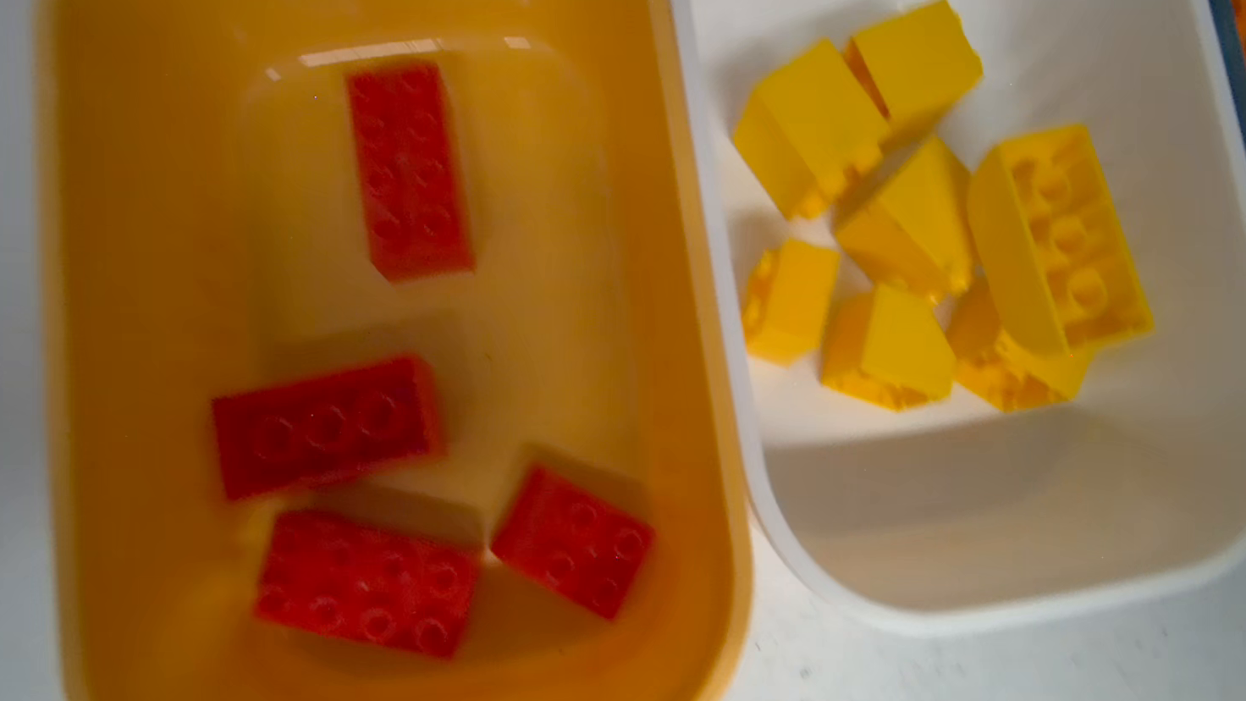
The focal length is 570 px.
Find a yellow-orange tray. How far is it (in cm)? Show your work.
Pixel: (121, 368)
Edges: (51, 398), (728, 372)
Span in the image = √((728 − 51)² + (398 − 372)²) = 677 px
True span ≈ 16.2 cm
Depth = focal length × true span ÷ span in the image = 570 × 16.2 ÷ 677 = 13.6 cm
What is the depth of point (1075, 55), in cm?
20.1
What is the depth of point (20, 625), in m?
0.188
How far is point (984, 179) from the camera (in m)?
0.176
